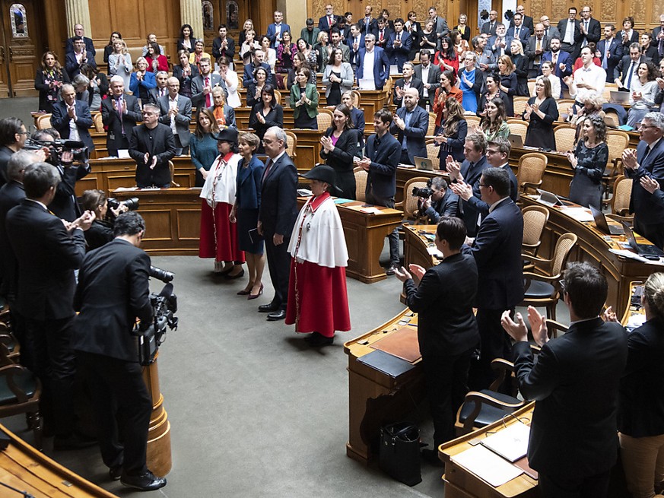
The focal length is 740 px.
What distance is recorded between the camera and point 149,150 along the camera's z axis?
29.2ft

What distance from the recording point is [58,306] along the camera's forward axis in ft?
16.2

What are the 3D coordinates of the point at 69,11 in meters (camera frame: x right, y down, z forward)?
(-5.85, -5.29, 16.50)

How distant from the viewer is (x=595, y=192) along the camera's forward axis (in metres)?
8.01

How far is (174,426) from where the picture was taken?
555 centimetres

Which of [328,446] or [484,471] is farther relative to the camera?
[328,446]

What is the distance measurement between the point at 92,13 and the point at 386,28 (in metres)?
6.98

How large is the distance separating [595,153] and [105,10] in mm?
13745

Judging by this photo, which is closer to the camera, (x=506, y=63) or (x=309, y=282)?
(x=309, y=282)

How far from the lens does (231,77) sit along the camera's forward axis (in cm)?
1303

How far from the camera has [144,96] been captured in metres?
12.7

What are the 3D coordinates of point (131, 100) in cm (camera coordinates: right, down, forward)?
(-285, -212, 1055)

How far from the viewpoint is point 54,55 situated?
12.2 m

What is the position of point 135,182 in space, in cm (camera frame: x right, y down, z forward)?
(-277, -93, 1041)

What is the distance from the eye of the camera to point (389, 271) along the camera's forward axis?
853 cm

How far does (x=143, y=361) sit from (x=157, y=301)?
38 cm

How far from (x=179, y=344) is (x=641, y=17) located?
54.7ft

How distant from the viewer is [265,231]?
7.32m

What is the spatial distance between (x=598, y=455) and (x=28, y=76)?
58.2 ft

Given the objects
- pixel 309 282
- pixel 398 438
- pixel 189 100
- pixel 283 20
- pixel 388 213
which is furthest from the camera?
pixel 283 20

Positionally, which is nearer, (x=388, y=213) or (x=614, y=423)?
(x=614, y=423)

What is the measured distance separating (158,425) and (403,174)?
18.5ft

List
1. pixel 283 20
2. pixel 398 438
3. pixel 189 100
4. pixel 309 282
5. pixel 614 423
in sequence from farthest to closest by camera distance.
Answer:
pixel 283 20
pixel 189 100
pixel 309 282
pixel 398 438
pixel 614 423
